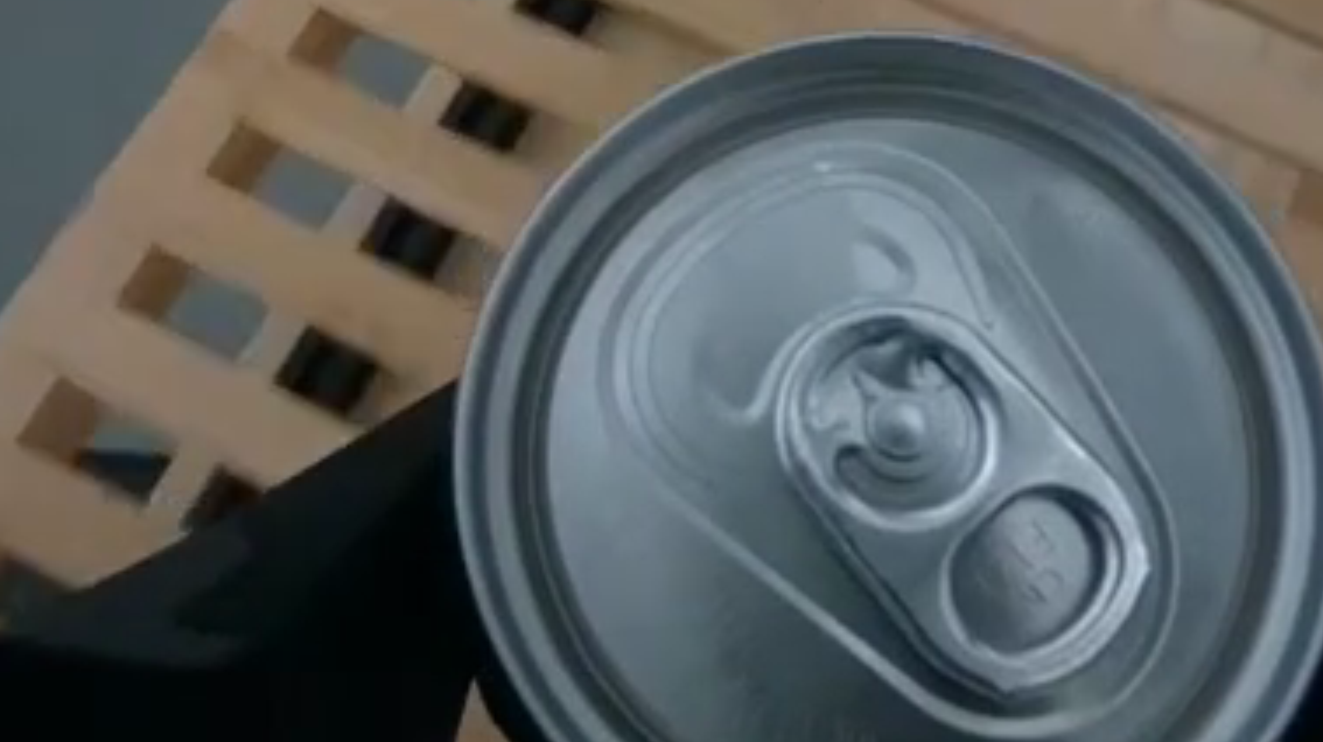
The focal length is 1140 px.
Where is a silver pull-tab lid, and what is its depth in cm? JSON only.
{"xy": [971, 512], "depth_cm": 6.7}
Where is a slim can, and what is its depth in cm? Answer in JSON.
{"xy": [901, 449], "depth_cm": 6.8}
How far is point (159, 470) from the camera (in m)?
0.192
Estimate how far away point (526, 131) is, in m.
0.217
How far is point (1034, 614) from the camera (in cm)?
6.7
